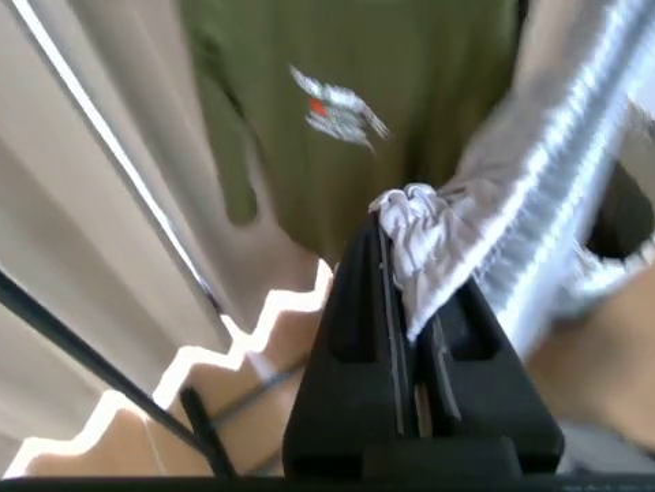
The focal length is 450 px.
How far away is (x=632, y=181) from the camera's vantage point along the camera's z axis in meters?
0.950

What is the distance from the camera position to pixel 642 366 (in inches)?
39.04

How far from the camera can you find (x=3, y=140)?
602 mm

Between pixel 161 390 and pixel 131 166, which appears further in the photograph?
pixel 161 390

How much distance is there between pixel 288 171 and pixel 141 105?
0.221 meters

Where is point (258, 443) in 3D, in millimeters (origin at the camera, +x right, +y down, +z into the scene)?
(-157, 451, 1029)

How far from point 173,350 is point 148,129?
62.5 cm

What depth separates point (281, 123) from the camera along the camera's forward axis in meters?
0.567

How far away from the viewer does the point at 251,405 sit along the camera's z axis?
108.6 cm

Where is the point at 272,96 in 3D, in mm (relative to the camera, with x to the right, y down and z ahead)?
(-66, -180, 539)

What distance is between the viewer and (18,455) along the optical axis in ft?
3.366

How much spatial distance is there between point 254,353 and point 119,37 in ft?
2.648

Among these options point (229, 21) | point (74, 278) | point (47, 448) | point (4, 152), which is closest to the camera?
point (229, 21)

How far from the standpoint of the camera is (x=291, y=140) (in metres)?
0.581

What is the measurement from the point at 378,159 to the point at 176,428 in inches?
23.89

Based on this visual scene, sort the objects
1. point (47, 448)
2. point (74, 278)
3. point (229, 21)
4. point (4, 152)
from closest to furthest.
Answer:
point (229, 21)
point (4, 152)
point (74, 278)
point (47, 448)

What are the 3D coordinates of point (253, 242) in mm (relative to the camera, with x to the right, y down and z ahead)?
(-157, -9, 962)

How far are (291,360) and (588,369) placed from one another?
2.381 feet

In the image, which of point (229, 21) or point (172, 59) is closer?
point (229, 21)

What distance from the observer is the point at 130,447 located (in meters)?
1.062

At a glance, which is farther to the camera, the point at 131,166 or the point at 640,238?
the point at 640,238

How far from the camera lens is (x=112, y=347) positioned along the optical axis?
3.058ft

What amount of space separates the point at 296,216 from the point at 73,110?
0.331m
